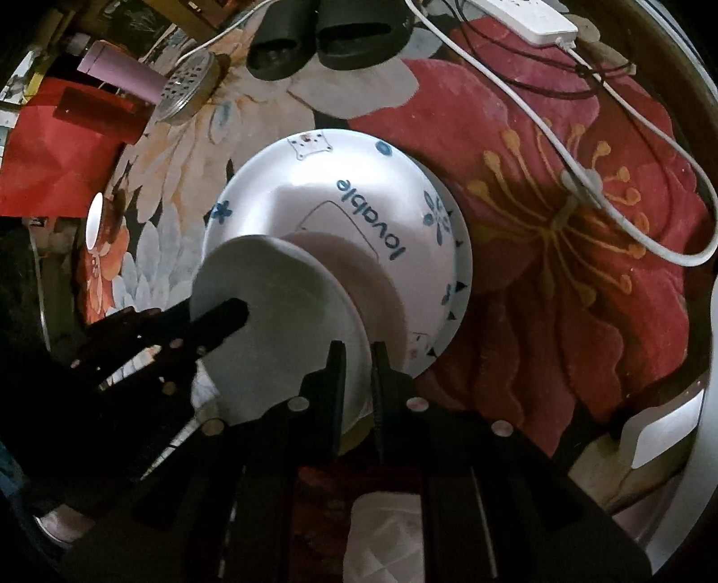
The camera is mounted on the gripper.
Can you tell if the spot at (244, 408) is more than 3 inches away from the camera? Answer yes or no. yes
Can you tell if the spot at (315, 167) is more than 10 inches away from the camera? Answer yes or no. no
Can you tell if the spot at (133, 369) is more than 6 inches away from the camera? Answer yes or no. yes
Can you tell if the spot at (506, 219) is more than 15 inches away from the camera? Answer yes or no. no
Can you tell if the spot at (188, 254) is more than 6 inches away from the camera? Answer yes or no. yes
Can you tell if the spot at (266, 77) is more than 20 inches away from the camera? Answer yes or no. no
